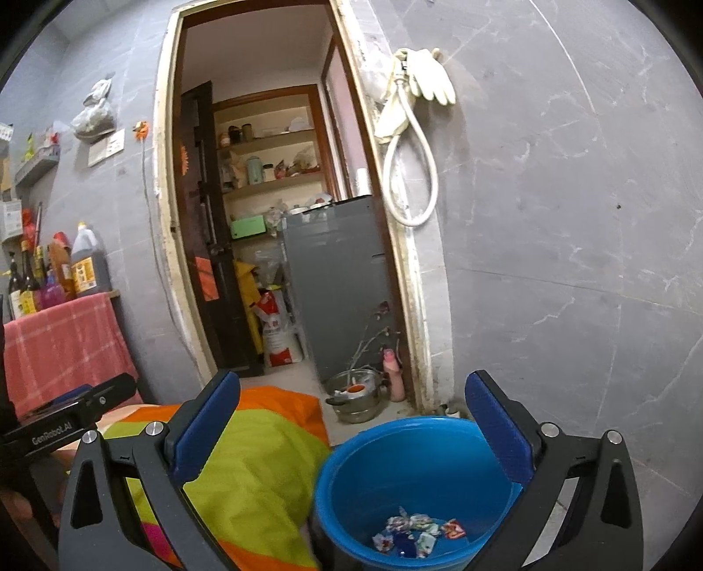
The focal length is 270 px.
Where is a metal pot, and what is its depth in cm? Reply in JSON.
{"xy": [355, 405], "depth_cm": 98.3}
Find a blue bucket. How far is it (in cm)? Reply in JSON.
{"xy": [435, 467], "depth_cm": 38.2}
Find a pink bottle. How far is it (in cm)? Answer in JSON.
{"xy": [391, 367], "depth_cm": 107.5}
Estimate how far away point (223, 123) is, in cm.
176.9
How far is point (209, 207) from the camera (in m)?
1.40
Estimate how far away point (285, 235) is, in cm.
109.7
